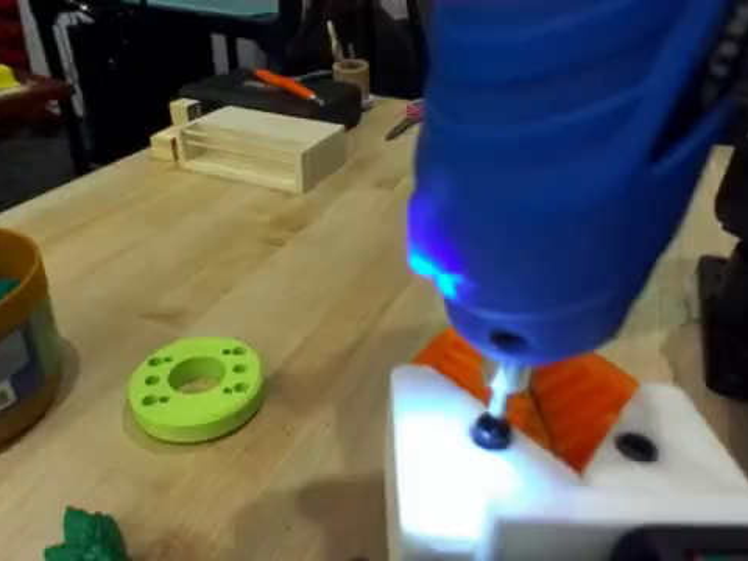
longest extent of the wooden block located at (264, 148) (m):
0.216
